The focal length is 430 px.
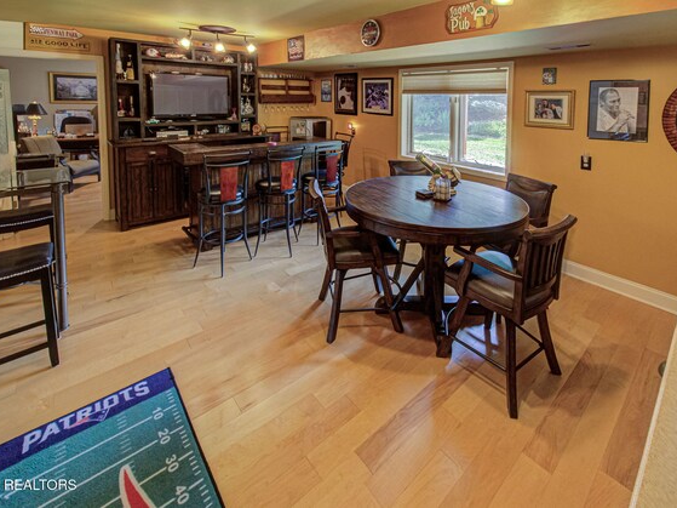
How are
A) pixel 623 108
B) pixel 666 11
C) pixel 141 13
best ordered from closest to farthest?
pixel 666 11 < pixel 623 108 < pixel 141 13

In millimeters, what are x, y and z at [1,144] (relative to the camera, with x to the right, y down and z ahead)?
(-4261, -1382, 5675)

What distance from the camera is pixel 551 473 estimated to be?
5.96 feet

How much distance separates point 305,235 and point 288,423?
309cm

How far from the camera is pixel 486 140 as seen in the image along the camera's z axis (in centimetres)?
460

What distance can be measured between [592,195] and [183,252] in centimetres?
388

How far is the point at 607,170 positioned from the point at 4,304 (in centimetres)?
484

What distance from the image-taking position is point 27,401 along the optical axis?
2.30 metres

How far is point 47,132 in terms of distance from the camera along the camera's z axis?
9.15 meters

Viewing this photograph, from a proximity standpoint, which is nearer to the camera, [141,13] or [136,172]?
[141,13]

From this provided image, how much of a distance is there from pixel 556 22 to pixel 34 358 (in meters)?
3.66

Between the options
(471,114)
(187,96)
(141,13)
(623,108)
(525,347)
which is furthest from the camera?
(187,96)

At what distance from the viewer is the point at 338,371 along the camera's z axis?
2.53 metres

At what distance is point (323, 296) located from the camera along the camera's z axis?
134 inches

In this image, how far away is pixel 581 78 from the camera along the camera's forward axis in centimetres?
348

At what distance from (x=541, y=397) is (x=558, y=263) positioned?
726 mm

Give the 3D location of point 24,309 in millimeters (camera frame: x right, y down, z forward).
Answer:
(-2306, 411, 3289)

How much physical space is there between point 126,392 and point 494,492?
1885mm

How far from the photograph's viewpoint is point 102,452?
195 cm

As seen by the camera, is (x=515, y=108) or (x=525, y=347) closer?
(x=525, y=347)

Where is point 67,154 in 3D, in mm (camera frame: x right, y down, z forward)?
(-5259, -1929, 8641)

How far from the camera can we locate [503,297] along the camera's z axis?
220 centimetres
